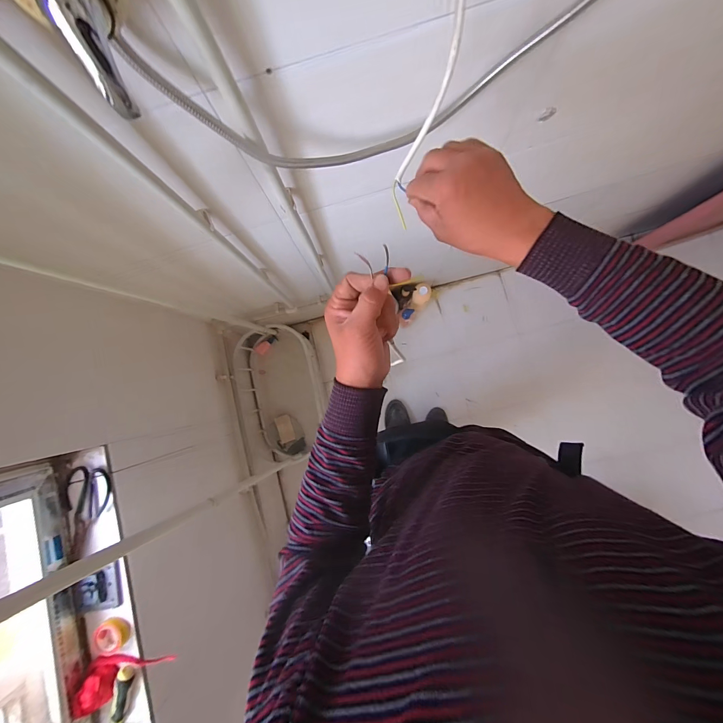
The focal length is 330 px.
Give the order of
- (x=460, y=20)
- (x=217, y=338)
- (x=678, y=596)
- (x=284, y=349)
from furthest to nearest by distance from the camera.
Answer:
(x=284, y=349) > (x=217, y=338) > (x=460, y=20) > (x=678, y=596)

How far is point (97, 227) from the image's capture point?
57.1cm

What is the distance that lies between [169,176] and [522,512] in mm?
607

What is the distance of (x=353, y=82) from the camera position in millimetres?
418

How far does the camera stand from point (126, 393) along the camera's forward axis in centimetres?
92.7

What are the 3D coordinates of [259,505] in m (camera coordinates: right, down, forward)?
(-0.360, 0.504, 1.164)

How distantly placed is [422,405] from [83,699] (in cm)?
126.6

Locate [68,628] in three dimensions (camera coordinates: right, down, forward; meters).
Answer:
(-0.539, 0.489, 0.601)

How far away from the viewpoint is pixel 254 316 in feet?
3.793

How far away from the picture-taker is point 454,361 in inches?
60.06

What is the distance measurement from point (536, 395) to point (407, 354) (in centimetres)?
55.5

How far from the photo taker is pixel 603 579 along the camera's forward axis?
21.5 cm

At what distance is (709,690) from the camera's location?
16.3 centimetres

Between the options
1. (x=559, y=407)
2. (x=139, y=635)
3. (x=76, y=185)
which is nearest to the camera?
(x=76, y=185)

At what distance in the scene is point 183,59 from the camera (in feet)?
1.093

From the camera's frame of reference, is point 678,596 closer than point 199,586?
Yes

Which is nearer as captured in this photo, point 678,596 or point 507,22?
point 678,596

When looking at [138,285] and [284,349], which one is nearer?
[138,285]

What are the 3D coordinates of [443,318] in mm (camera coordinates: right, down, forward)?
(366, -195, 1517)

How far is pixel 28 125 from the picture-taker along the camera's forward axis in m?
0.421

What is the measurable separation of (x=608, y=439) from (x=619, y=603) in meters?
1.261

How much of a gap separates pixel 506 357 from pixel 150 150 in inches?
54.98

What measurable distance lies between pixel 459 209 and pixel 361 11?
0.238 m
